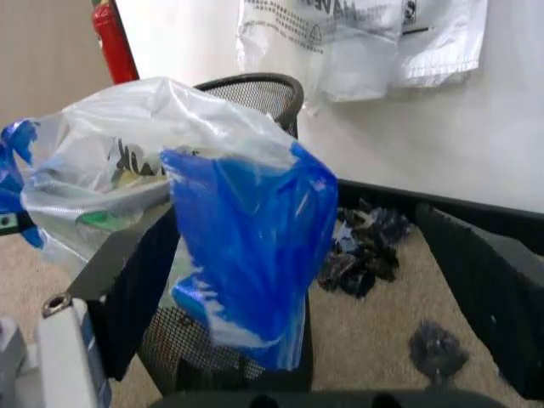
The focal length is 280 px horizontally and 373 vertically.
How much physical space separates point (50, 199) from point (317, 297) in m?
0.356

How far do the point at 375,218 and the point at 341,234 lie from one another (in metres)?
0.068

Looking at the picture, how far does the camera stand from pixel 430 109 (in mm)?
412

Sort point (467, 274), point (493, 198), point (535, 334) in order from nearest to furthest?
point (535, 334) → point (467, 274) → point (493, 198)

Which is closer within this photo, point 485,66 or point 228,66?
point 485,66

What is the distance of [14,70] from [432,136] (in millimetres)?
2272

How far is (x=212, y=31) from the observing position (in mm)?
634

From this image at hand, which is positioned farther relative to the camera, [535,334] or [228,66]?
[228,66]

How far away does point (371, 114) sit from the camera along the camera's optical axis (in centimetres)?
47.4

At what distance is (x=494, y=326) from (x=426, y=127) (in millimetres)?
403

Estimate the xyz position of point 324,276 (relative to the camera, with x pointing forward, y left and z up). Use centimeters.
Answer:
(44.9, -8.9, -8.8)

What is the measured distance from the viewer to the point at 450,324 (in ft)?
1.156

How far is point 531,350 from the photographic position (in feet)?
0.236

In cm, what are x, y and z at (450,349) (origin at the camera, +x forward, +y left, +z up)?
(32.8, -21.9, -13.1)

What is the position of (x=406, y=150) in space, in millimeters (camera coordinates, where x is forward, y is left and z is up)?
(458, -229, 68)

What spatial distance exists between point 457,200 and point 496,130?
0.311 feet

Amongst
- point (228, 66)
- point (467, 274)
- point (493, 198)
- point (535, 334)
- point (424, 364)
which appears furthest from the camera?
point (228, 66)

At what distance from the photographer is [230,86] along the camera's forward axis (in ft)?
1.114

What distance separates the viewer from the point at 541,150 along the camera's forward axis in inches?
13.84

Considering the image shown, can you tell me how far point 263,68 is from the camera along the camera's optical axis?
1.103 ft

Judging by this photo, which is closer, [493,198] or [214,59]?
[493,198]

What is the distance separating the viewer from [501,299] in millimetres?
80

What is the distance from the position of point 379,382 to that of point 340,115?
0.339 m
